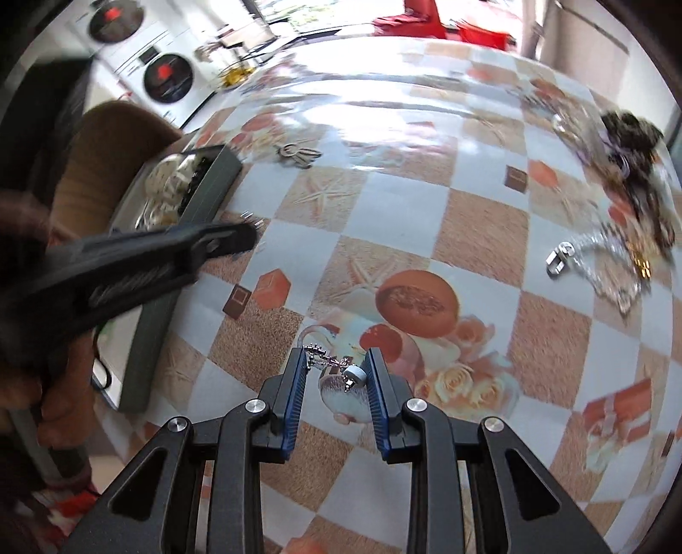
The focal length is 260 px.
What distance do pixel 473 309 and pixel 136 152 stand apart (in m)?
1.03

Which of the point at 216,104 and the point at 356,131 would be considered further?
the point at 216,104

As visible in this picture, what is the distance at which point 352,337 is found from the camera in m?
0.16

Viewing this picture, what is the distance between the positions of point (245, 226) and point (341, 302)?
0.256 feet

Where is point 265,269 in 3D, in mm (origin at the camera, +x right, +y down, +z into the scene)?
(-53, -16, 198)

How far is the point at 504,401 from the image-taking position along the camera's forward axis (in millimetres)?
121

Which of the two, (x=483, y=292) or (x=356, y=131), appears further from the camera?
(x=356, y=131)

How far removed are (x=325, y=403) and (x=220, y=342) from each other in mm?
96

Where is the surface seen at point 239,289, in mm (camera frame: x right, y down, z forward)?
(-76, -1, 200)

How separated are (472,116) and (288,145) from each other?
0.627 feet

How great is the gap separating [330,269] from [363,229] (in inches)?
1.49

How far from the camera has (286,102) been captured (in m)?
0.28

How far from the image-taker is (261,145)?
0.26m

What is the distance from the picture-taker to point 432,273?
0.16m

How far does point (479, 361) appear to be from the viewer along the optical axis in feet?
0.44

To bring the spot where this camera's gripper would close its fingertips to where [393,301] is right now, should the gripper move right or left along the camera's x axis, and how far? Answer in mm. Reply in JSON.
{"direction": "right", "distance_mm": 36}

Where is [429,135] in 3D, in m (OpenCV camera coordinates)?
(0.086, -0.141, 0.196)

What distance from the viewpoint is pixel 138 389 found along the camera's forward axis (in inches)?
7.29

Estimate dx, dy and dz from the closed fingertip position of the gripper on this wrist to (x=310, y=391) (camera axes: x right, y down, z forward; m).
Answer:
(-0.016, 0.028, 0.029)

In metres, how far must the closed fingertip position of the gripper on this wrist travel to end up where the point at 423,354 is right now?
0.05

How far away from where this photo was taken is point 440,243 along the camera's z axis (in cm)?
16.4

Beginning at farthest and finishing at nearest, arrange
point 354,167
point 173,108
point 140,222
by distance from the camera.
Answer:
point 173,108 > point 140,222 > point 354,167

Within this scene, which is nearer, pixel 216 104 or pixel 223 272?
pixel 223 272

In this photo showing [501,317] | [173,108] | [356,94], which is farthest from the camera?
[173,108]

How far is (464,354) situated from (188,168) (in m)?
0.30

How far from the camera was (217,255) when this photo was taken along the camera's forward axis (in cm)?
13.0

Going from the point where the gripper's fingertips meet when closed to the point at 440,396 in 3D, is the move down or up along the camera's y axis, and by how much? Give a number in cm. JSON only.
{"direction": "down", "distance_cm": 2.5}
